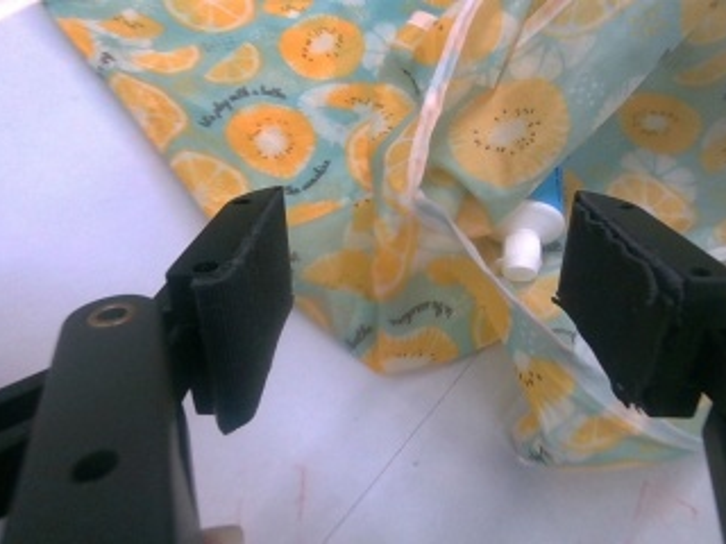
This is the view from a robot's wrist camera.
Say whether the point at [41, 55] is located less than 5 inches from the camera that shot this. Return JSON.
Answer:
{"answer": false}
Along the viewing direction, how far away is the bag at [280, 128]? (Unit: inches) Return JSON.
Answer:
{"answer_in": 9.5}
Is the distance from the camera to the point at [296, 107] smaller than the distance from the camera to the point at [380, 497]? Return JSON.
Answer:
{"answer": false}
